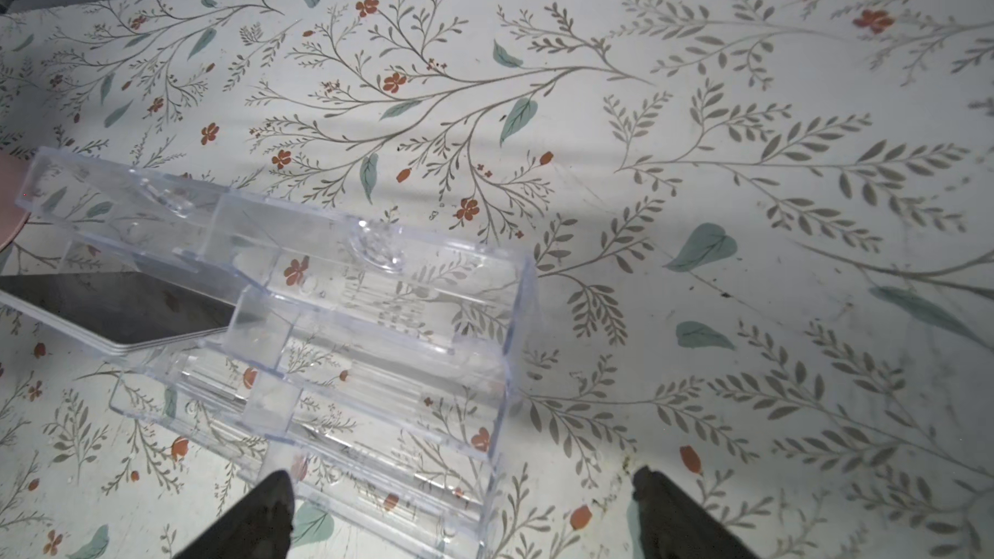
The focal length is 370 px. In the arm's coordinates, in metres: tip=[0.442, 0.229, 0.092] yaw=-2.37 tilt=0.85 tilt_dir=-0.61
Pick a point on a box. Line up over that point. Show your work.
Box: at (474, 530)
Going straight down, the gripper lands at: (508, 470)
Error right in the picture ≈ -0.016 m
Error up in the picture ≈ -0.022 m
Picture right, in the arm's axes = (cos(yaw), sin(yaw)) = (cos(-2.37), sin(-2.37)) = (-0.717, -0.697)
Picture up, in the arm's axes = (-sin(yaw), cos(yaw)) = (0.697, -0.717)
Move = error right × picture right + error up × picture up = -0.016 × (-0.717, -0.697) + (-0.022) × (0.697, -0.717) = (-0.004, 0.027) m
Target = tip + move = (0.442, 0.229) + (-0.004, 0.027) = (0.438, 0.256) m
Distance to move = √((-0.004)² + 0.027²) = 0.027 m
Lined up before moving (within 0.02 m)? 0.027 ≥ 0.02, so no
